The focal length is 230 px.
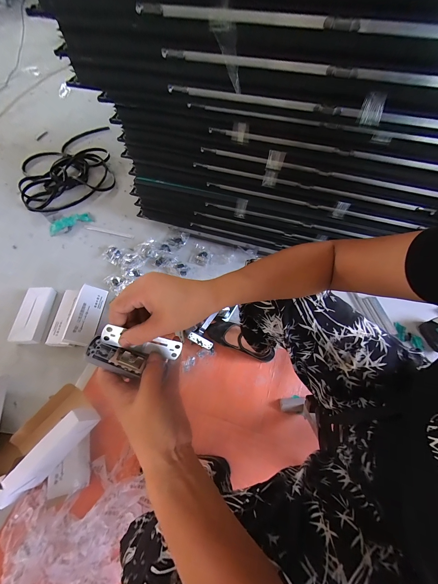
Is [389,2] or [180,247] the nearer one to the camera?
[389,2]

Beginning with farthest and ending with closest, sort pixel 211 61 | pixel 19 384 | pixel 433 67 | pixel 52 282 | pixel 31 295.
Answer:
pixel 52 282, pixel 31 295, pixel 19 384, pixel 211 61, pixel 433 67

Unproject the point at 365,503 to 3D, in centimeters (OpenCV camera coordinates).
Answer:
(21.5, 31.1, 33.9)

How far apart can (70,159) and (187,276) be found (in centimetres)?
103.9

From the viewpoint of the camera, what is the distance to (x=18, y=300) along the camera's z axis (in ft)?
3.14

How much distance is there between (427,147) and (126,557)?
0.99m

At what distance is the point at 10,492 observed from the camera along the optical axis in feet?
1.89

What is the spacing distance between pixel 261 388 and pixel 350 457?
40.3 centimetres

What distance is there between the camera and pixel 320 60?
0.44 metres

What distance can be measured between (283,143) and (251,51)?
0.894 ft

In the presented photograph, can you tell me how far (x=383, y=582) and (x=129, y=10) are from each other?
97.1 centimetres

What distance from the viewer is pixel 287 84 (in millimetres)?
508

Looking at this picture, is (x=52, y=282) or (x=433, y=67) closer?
(x=433, y=67)

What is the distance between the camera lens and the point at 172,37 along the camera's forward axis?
48.4 cm

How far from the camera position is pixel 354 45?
1.324ft

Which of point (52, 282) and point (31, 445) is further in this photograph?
point (52, 282)

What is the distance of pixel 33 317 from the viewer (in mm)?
867

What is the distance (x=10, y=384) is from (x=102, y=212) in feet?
2.87

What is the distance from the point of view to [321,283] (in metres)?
0.34

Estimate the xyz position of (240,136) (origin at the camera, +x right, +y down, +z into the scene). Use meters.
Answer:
(0.067, -0.480, 0.714)

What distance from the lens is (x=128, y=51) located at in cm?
52.1

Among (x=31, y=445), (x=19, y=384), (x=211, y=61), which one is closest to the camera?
(x=211, y=61)

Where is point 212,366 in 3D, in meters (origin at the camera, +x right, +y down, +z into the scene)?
(-0.022, 0.262, 0.815)
